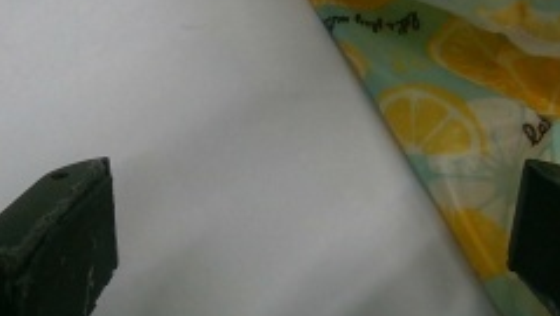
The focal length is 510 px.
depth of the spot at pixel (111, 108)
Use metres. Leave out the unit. 0.137
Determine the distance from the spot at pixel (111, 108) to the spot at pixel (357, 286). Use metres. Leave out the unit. 0.079
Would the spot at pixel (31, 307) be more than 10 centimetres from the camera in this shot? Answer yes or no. No
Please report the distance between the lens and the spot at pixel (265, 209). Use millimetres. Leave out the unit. 128
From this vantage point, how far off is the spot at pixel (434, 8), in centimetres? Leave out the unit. 15.4
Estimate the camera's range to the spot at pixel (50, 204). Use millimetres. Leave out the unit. 76
